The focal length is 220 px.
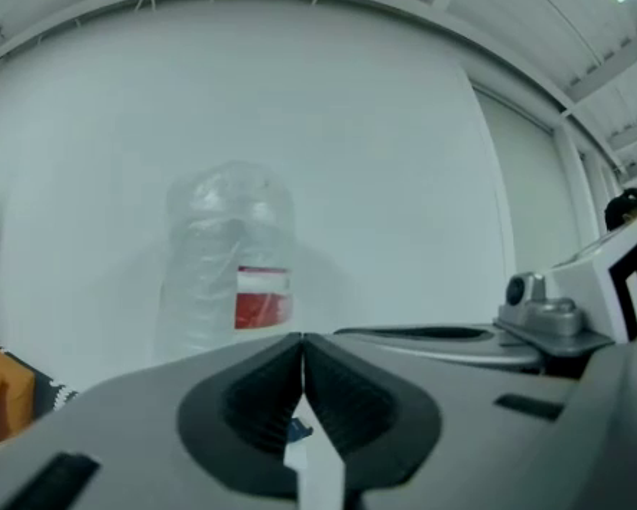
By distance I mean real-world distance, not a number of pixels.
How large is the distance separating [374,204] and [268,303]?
503mm

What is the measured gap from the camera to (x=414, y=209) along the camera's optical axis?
72.4 centimetres

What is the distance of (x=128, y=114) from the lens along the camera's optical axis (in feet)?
1.87

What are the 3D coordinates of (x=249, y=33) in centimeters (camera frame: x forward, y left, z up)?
(70.3, 32.2, 105.9)

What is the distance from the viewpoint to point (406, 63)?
84.6 cm

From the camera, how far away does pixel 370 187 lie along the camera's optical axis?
2.298 ft

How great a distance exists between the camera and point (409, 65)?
0.85 m

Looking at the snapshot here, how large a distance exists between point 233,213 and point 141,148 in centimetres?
62.6

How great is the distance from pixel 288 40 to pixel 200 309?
117.1cm

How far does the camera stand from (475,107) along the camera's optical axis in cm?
91.1

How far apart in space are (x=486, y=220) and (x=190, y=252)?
104.7 cm

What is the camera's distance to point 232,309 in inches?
12.27

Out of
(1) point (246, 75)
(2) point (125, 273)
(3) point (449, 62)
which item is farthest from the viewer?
(3) point (449, 62)

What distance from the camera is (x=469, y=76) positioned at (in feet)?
3.64

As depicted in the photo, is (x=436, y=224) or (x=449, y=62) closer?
(x=436, y=224)

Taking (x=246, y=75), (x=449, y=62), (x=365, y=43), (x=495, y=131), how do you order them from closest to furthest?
(x=246, y=75)
(x=365, y=43)
(x=449, y=62)
(x=495, y=131)

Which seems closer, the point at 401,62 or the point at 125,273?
the point at 125,273

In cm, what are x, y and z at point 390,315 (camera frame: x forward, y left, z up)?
(65.9, -22.2, -19.0)

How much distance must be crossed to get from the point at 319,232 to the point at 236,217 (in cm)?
35.1

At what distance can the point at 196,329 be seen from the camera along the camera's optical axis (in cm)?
29.9

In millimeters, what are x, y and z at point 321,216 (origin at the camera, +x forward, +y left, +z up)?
(657, -9, 119)

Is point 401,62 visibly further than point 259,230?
Yes

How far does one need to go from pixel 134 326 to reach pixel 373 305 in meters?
0.72
